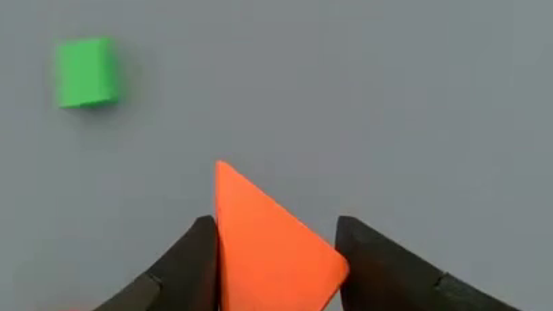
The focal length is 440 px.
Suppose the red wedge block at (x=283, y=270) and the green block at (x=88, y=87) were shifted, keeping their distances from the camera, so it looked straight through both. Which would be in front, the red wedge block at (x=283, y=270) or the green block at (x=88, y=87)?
the red wedge block
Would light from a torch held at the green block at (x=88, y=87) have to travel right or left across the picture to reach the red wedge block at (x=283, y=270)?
right
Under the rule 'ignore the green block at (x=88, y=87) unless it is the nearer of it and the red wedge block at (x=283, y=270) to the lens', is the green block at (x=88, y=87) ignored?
yes
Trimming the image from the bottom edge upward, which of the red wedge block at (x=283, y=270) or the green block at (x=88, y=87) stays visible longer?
the green block
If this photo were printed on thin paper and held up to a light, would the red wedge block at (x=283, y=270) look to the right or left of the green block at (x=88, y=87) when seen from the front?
right
